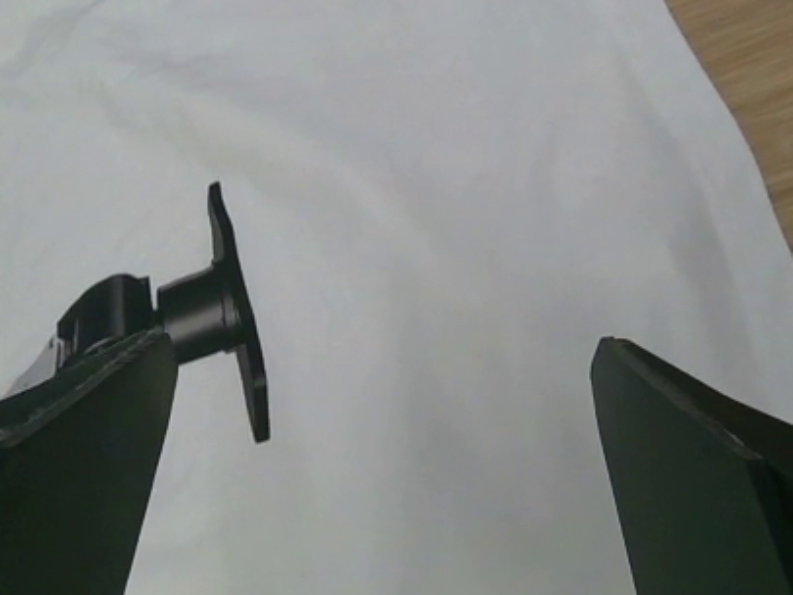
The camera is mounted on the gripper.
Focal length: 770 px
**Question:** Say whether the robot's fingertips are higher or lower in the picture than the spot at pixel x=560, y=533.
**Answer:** higher

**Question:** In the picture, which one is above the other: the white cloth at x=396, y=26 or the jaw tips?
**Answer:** the white cloth at x=396, y=26

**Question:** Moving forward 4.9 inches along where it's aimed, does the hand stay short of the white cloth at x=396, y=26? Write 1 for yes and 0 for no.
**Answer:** 1

